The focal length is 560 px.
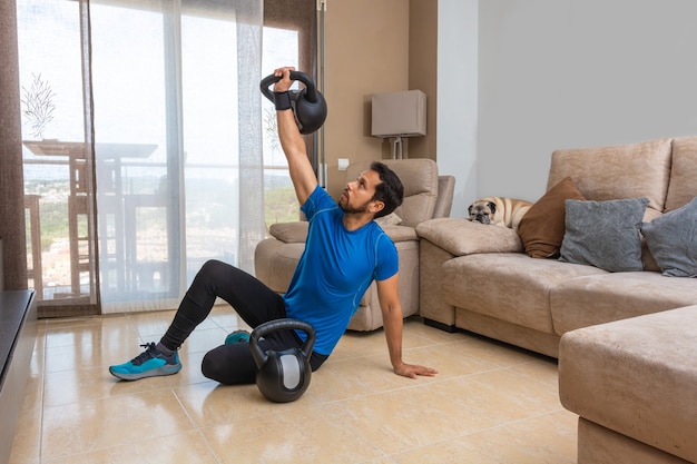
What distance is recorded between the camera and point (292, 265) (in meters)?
3.12

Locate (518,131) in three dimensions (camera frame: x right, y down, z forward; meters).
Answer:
(1.32, -0.78, 4.30)

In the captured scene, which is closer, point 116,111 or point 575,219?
point 575,219

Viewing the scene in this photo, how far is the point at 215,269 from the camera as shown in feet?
7.47

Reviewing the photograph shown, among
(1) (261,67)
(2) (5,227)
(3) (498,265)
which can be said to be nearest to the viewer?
(3) (498,265)

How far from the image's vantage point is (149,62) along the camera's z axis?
147 inches

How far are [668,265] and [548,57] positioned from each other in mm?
2182

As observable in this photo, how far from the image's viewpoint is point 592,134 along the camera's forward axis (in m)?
3.76

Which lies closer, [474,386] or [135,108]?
[474,386]

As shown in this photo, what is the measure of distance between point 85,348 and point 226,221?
142cm

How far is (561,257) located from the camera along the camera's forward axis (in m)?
2.86

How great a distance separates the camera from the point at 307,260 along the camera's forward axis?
7.25 feet

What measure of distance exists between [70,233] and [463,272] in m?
2.53

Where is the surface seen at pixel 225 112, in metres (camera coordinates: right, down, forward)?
(-0.89, -0.86, 4.00)

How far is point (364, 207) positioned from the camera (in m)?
2.12

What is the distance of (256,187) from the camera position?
4.08 metres

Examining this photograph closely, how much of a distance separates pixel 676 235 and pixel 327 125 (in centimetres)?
284

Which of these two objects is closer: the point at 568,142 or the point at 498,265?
the point at 498,265

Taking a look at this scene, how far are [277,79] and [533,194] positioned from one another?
2651mm

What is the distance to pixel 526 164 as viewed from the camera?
13.9 feet

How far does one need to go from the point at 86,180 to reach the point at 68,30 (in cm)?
96

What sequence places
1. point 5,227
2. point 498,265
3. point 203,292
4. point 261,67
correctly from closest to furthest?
point 203,292
point 498,265
point 5,227
point 261,67

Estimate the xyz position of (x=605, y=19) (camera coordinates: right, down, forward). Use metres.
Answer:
(1.69, -1.40, 3.65)
